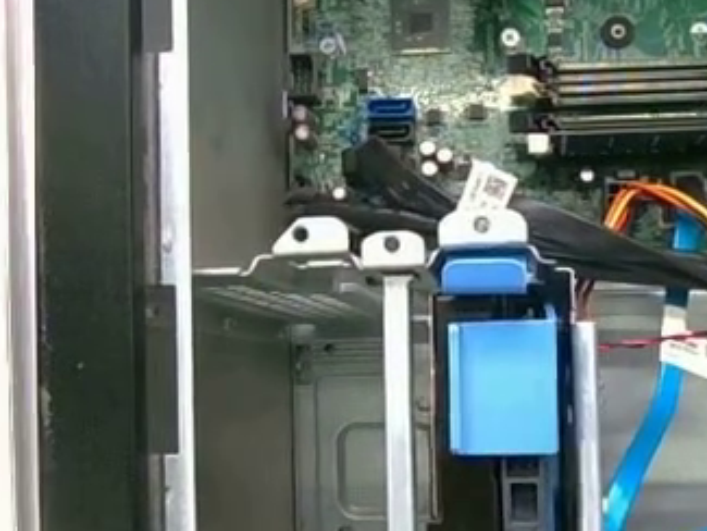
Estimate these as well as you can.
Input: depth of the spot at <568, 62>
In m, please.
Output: Estimated at 0.312 meters.
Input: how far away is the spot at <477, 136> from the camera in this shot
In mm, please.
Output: It's 315 millimeters away.
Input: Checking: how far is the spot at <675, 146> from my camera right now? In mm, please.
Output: Roughly 285 millimeters from the viewpoint.
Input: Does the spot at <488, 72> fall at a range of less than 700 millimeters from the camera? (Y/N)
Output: Y.
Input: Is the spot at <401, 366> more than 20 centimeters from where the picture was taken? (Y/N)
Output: N.
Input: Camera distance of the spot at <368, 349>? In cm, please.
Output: Maybe 32.7 centimeters.
